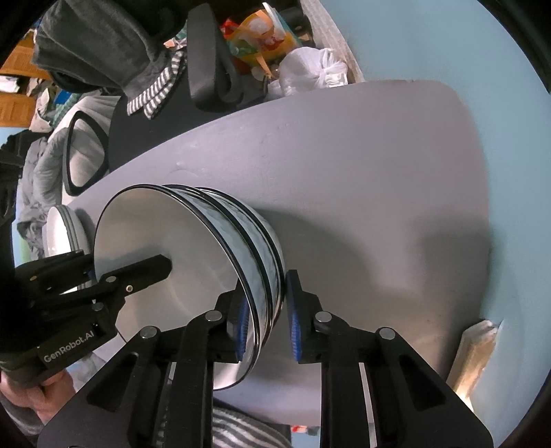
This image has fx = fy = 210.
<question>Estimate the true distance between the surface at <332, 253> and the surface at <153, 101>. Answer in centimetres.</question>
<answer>56.7cm</answer>
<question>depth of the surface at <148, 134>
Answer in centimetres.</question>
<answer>46.7cm</answer>
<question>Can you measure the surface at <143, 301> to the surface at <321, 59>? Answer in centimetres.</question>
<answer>57.1cm</answer>
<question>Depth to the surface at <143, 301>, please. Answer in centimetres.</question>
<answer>12.6cm</answer>
